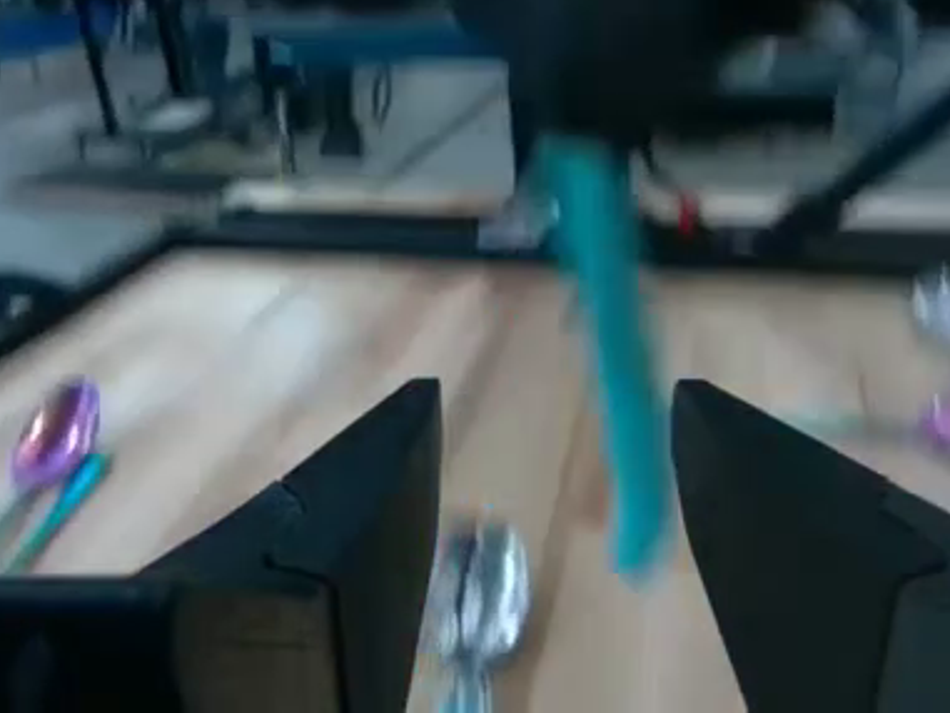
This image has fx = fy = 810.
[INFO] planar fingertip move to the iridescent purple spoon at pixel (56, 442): Left by 23.8 cm and down by 17.4 cm.
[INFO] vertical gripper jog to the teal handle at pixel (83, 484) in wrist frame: Down by 18.9 cm.
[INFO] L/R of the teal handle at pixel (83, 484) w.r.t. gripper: Left.
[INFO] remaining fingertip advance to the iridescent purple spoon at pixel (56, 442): 27.1 cm.
